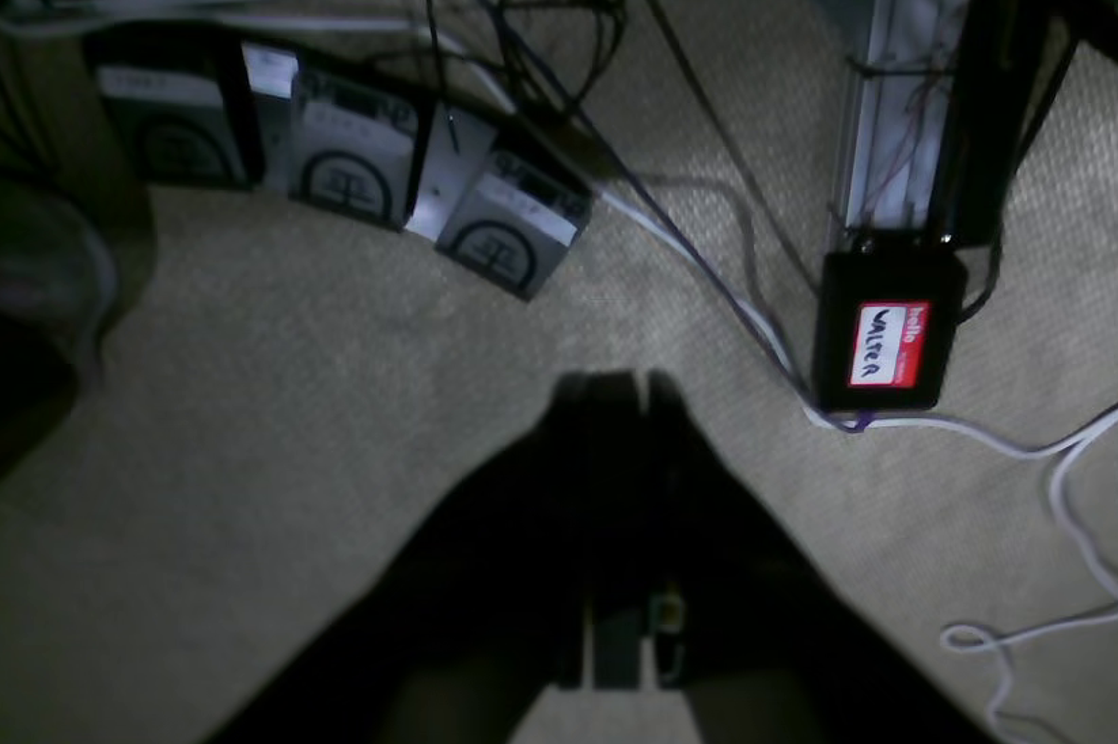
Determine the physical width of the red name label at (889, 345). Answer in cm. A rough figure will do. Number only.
6
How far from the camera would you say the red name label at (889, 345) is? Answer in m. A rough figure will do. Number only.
0.59
